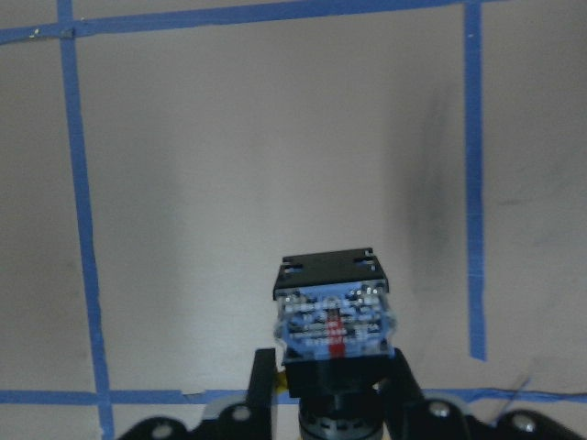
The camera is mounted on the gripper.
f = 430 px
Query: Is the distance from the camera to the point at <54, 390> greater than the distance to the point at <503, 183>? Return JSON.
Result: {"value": true}
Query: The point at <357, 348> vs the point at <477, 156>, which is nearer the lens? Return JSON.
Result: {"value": "point at <357, 348>"}
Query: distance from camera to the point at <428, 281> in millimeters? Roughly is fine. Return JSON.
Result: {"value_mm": 258}
